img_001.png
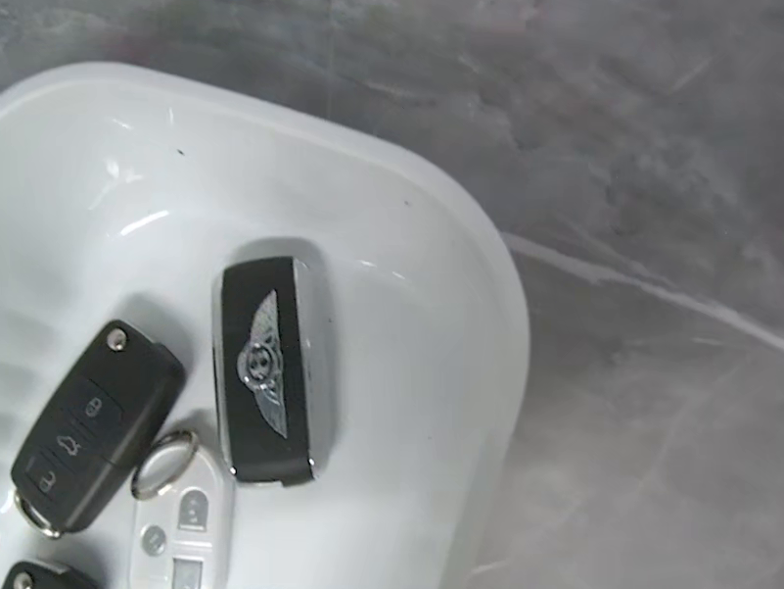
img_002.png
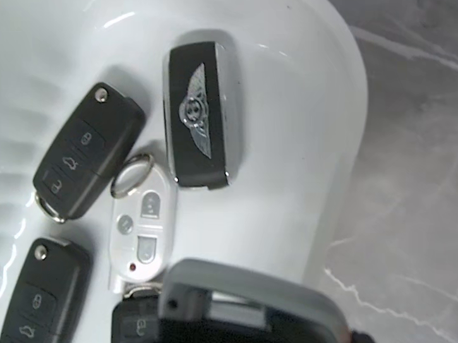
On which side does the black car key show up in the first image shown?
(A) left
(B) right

(A)

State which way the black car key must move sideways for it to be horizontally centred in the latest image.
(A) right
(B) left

(A)

